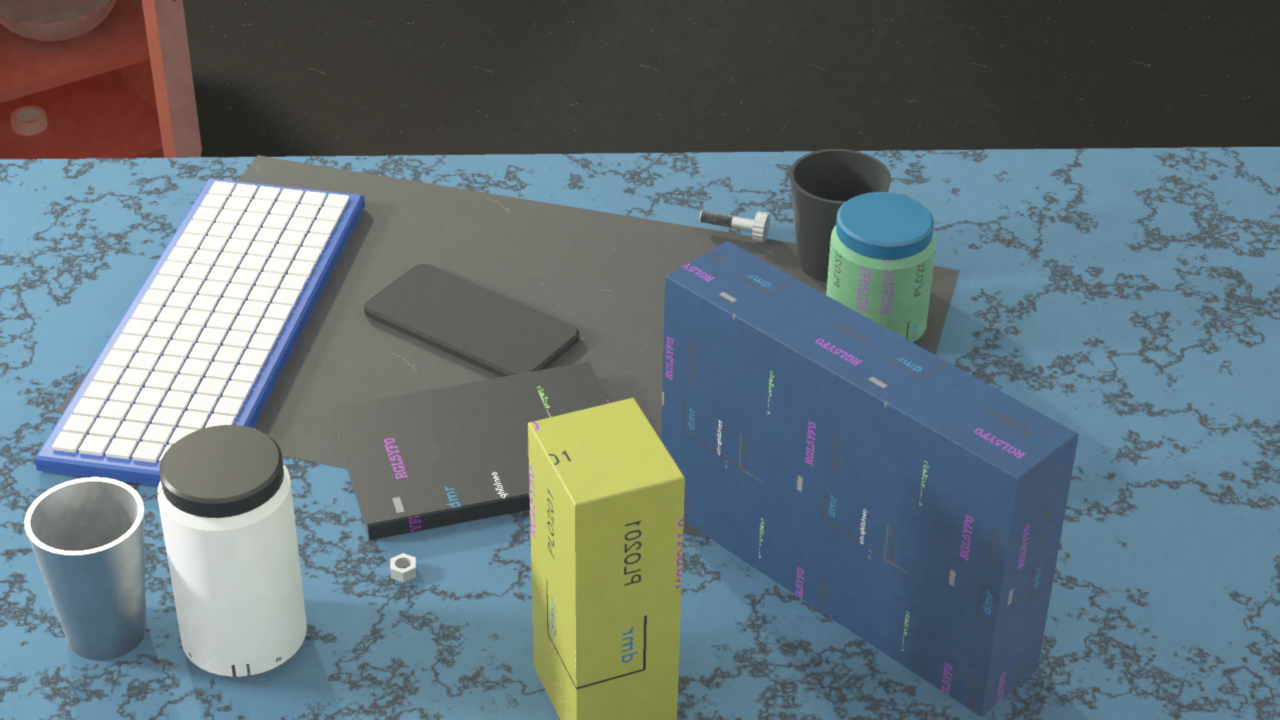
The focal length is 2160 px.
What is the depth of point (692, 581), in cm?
139.6
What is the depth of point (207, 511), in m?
1.238
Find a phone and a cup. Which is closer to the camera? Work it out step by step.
Phone: at (471, 322), depth ≈ 160.2 cm
Cup: at (97, 577), depth ≈ 128.2 cm
Compare the depths: 128.2 < 160.2
Answer: cup
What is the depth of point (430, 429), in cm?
149.3
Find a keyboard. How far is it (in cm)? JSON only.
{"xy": [204, 328], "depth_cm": 158.2}
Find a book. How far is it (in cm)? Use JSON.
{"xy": [453, 447], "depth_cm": 147.8}
